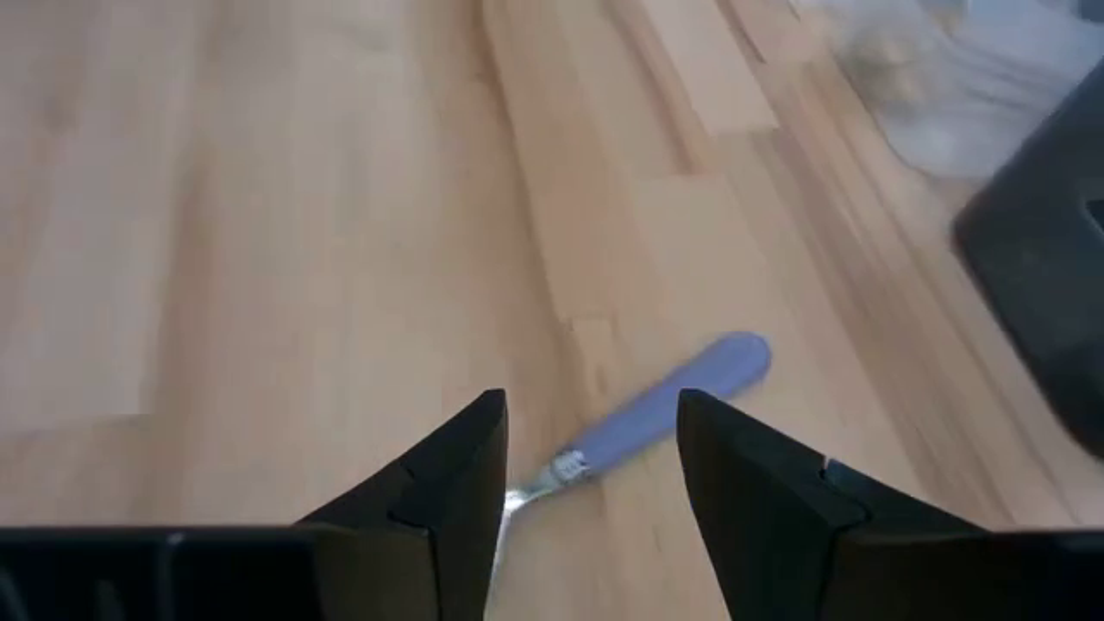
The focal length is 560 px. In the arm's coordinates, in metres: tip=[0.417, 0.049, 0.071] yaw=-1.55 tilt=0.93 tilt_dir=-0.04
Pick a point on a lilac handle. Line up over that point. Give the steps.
Lilac handle: pixel (730, 364)
Going straight down, the gripper lands at: (561, 508)
Error right in the image ≈ 0.062 m
Error up in the image ≈ 0.051 m
Image right, in the arm's axes = (cos(yaw), sin(yaw)) = (cos(-1.55), sin(-1.55)) = (0.021, -1.000)
Image up, in the arm's axes = (-sin(yaw), cos(yaw)) = (1.000, 0.021)
Move = error right × image right + error up × image up = 0.062 × (0.021, -1.000) + 0.051 × (1.000, 0.021) = (0.052, -0.061) m
Target = tip + move = (0.417, 0.049) + (0.052, -0.061) = (0.469, -0.012) m
Distance to move = √(0.052² + (-0.061)²) = 0.080 m
Lined up before moving (within 0.02 m)? 0.080 ≥ 0.02, so no
